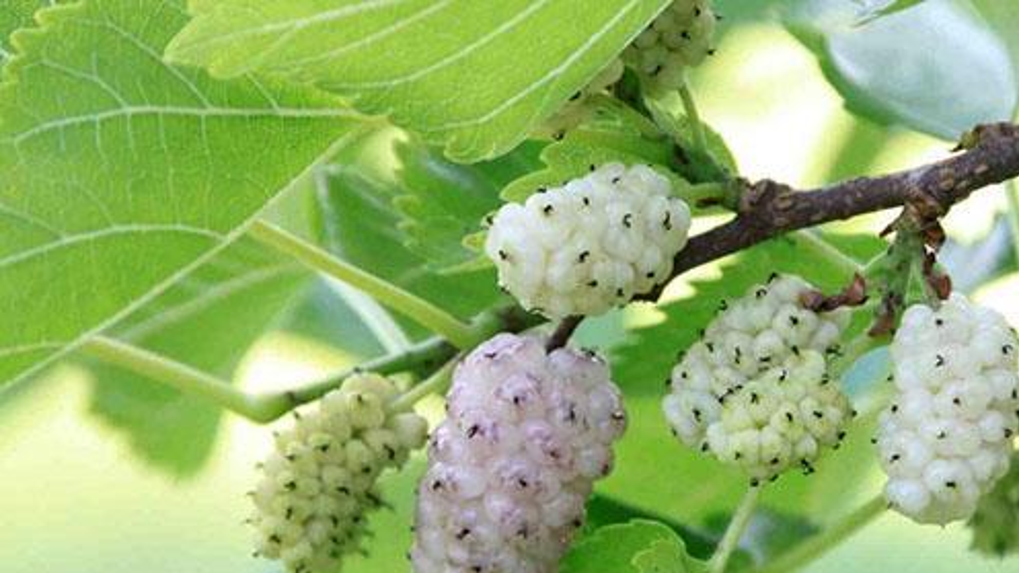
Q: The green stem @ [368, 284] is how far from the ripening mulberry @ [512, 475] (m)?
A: 0.028
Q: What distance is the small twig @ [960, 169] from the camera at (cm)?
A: 26.6
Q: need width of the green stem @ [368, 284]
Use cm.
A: 0.2
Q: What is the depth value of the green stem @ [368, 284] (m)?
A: 0.287
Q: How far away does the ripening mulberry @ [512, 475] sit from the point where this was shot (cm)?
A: 26.8
